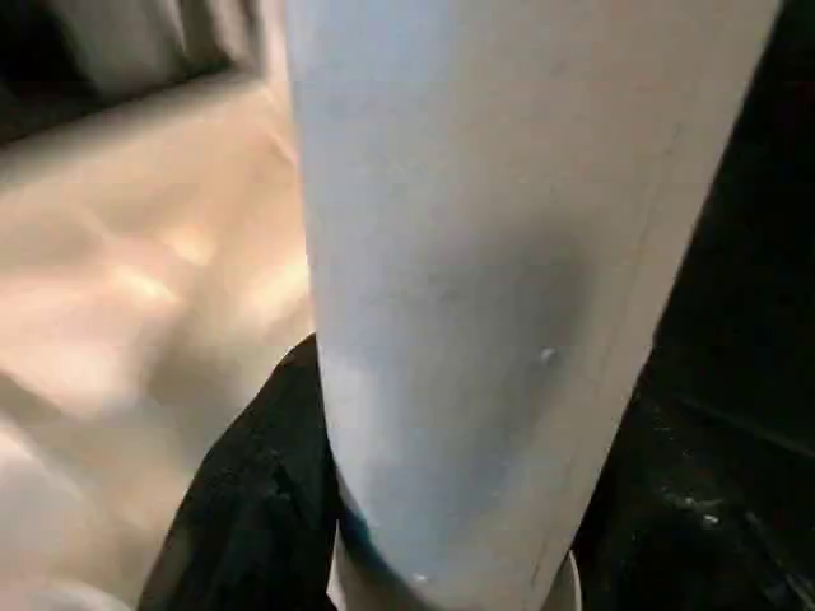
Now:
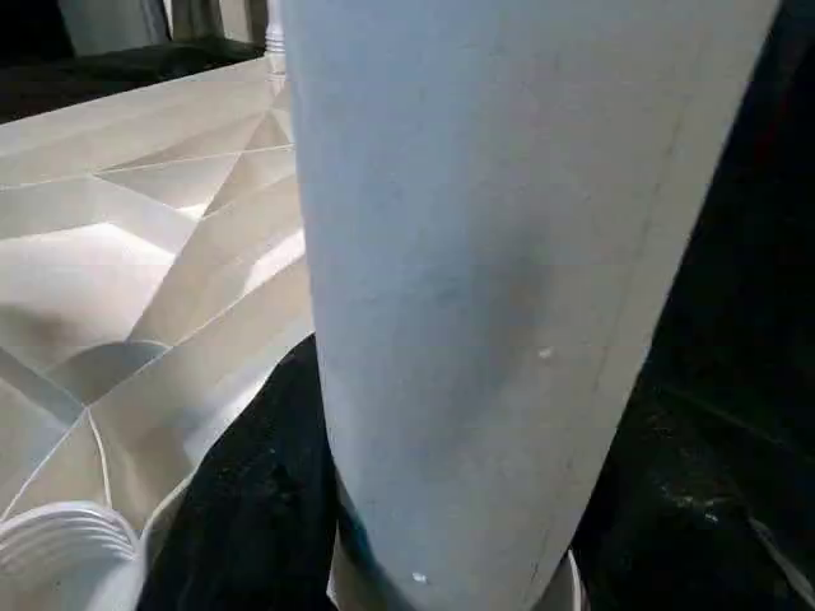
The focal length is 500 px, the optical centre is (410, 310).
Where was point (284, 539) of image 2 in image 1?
on the gripper
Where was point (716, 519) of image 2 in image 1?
on the gripper
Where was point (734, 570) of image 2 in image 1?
on the gripper
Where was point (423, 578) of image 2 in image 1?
moved
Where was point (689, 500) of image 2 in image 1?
on the gripper
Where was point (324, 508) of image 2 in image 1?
on the gripper
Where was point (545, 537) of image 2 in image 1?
on the gripper
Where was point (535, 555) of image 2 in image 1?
on the gripper
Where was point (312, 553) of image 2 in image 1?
on the gripper
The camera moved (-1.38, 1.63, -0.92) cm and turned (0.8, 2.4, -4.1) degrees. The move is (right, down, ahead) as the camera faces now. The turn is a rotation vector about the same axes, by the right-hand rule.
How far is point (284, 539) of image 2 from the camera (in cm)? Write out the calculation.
In image 1: it moves with the camera, so can't triangulate
Depth: about 6.2 cm
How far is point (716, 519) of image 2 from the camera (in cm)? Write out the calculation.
In image 1: it moves with the camera, so can't triangulate
Depth: about 5.8 cm
